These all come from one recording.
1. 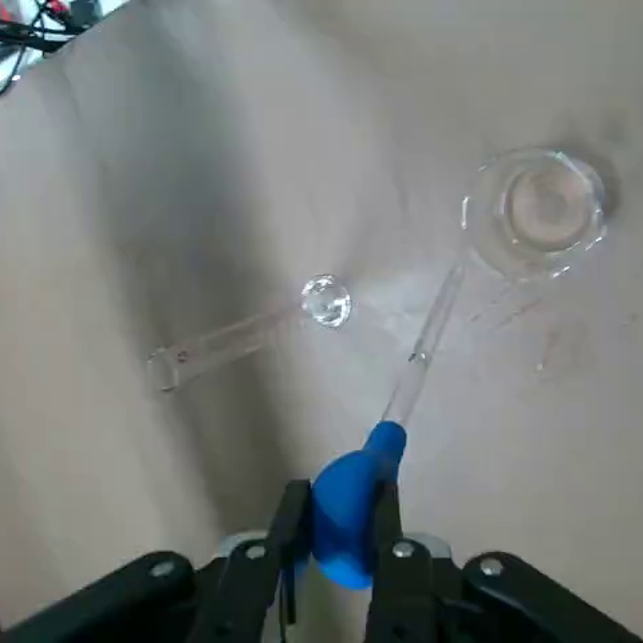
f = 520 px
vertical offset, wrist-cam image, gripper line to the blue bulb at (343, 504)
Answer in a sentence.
The TCP, moving up or down in the tool frame to center on the blue bulb at (343, 504), needs to go 0.7 cm up.
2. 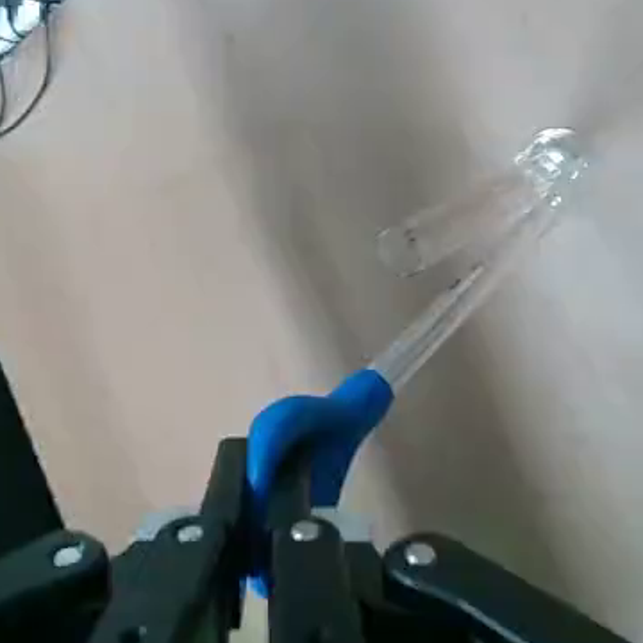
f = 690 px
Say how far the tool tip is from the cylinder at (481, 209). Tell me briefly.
The cylinder at (481, 209) lies roughly 32.7 cm from the fingertips.
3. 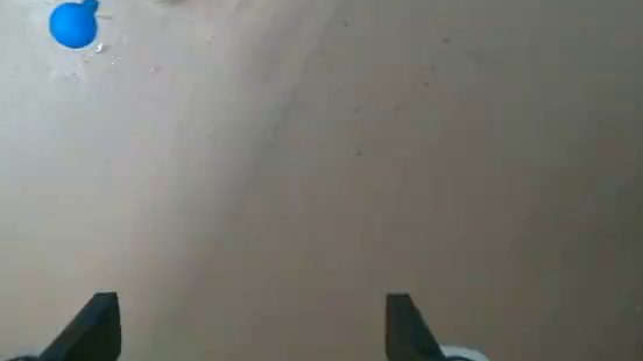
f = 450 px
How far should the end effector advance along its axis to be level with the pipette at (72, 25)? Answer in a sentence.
Counting only the direction the gripper points, the pipette at (72, 25) is ahead of the jaw tips by 19.5 cm.
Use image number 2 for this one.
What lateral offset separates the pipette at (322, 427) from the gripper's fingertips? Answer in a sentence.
The lateral shift required before the jaws line up with the pipette at (322, 427) is 1.2 cm to the right.
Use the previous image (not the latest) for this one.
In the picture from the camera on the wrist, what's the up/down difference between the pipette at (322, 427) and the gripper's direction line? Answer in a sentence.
In gripper coordinates, the vertical delta from the gripper's pointing axis to the pipette at (322, 427) is 1.0 cm up.
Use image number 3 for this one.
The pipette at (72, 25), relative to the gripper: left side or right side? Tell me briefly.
Measured against the claw, the pipette at (72, 25) lies left.
